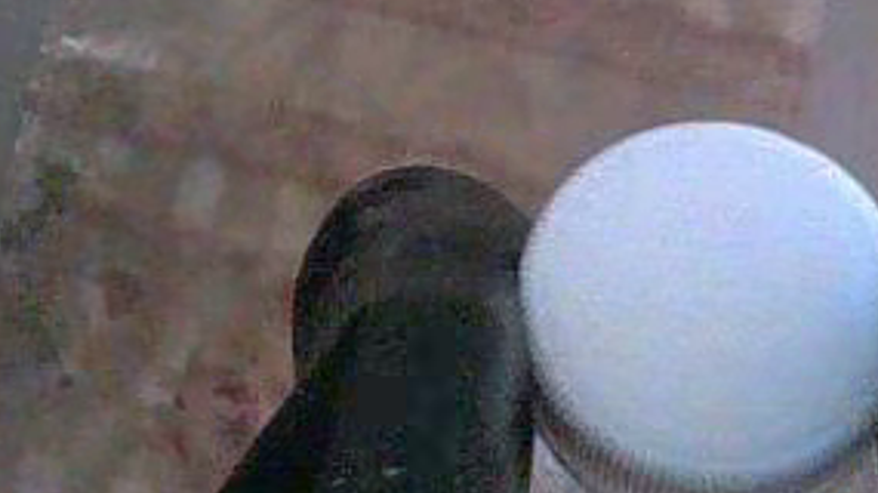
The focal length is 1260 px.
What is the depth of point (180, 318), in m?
0.676
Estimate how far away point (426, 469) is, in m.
0.063
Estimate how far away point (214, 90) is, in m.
0.671
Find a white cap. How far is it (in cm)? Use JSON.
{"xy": [710, 269], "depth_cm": 8.3}
